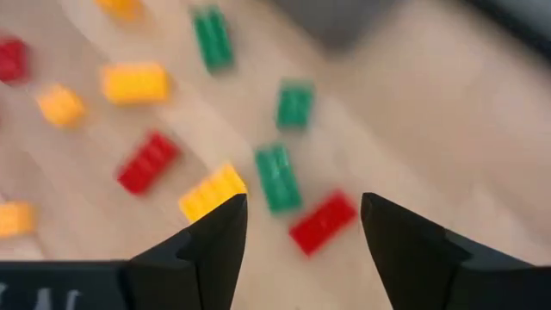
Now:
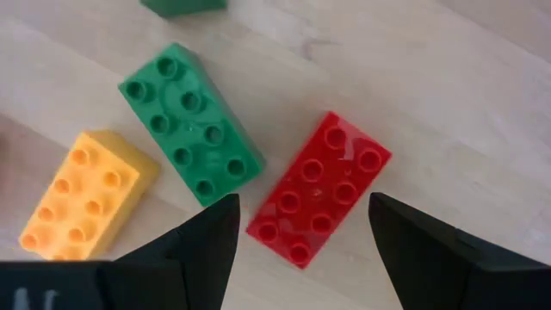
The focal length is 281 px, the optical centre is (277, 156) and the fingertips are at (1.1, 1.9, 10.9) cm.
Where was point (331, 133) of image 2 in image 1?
[338, 202]
